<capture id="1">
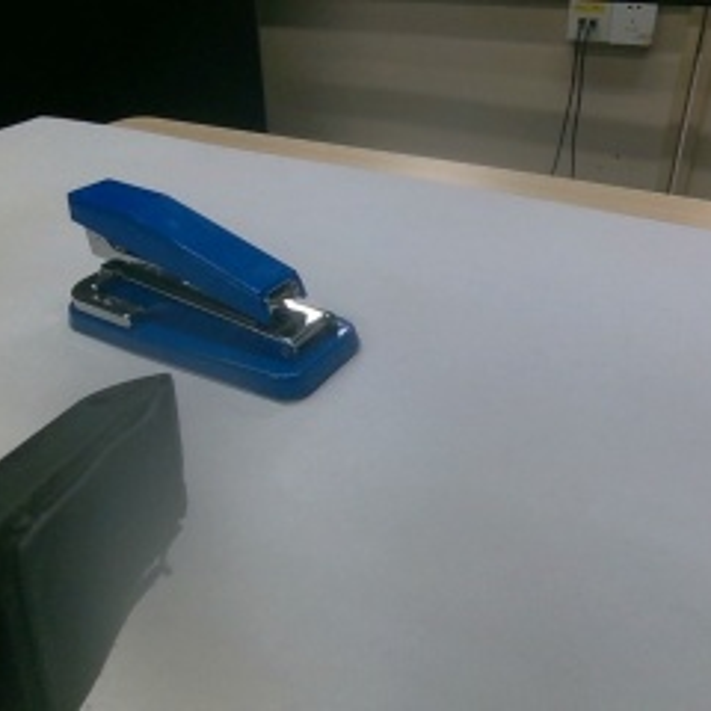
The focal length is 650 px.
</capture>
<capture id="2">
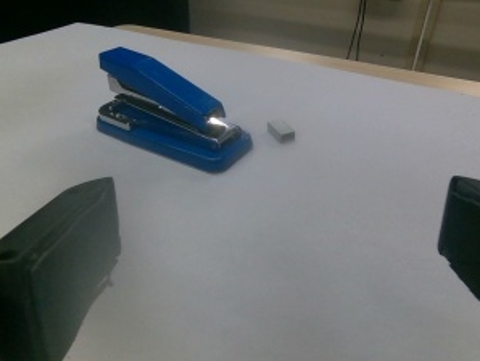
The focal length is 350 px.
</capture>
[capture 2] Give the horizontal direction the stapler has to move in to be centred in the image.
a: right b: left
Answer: a
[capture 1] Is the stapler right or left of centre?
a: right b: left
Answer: b
